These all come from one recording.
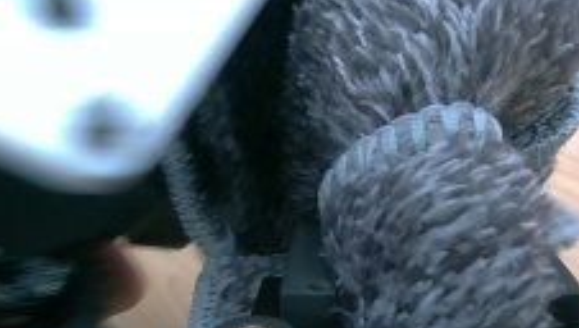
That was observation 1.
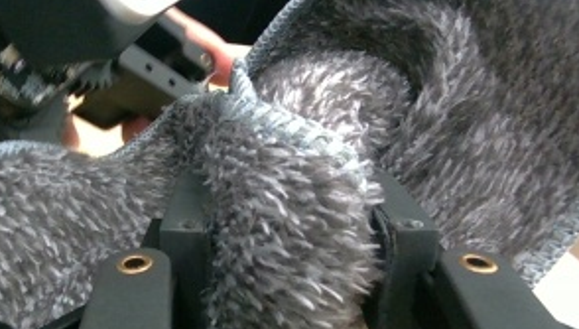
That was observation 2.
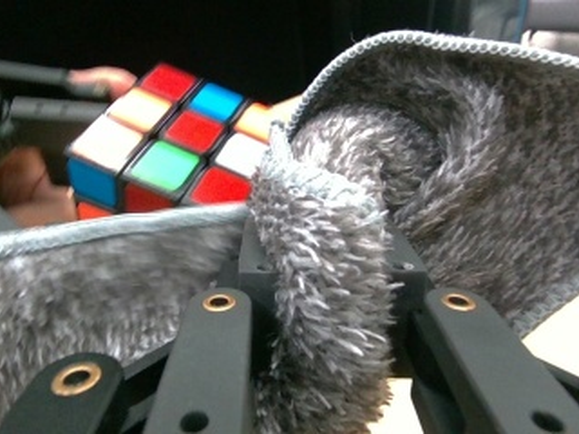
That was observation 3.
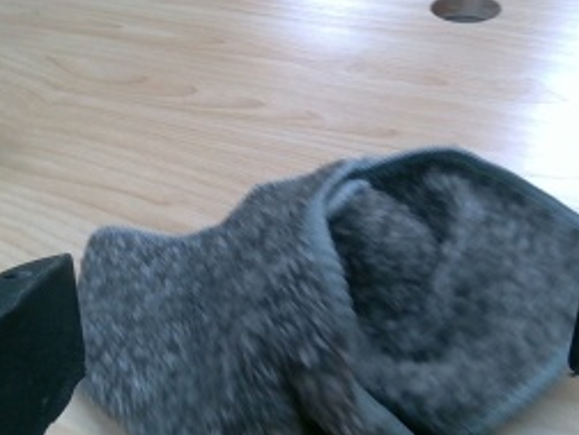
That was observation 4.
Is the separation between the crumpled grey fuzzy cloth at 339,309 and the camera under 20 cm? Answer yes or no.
Yes.
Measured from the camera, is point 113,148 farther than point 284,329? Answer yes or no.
Yes.
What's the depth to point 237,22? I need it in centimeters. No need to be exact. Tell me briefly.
39 cm, roughly.
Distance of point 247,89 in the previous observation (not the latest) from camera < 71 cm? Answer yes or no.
No.
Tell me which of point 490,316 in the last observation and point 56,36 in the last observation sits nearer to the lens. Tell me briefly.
Closer: point 490,316 in the last observation
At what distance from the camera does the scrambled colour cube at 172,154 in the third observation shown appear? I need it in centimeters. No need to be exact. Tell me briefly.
15 cm, roughly.
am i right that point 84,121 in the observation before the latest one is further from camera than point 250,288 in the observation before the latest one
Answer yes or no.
Yes.
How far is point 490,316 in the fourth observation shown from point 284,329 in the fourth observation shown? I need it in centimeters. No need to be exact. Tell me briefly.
My estimate is 7 cm.
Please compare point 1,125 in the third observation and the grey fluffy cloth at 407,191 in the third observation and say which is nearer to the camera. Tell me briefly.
The nearer one is the grey fluffy cloth at 407,191 in the third observation.
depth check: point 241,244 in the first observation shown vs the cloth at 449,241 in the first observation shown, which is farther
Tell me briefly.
Point 241,244 in the first observation shown is further away.
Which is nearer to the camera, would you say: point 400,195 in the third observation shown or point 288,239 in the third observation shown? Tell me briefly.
It looks like point 288,239 in the third observation shown is nearer.
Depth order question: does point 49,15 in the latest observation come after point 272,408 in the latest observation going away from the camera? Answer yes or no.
Yes.
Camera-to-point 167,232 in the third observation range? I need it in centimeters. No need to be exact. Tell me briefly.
Its depth is about 10 cm.
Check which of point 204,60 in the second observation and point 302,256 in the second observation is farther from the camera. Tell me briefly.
Looks like point 204,60 in the second observation.
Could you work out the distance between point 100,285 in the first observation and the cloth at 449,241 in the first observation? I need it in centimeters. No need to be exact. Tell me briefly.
approx 7 cm
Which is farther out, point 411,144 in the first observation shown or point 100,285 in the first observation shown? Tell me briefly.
Looks like point 100,285 in the first observation shown.
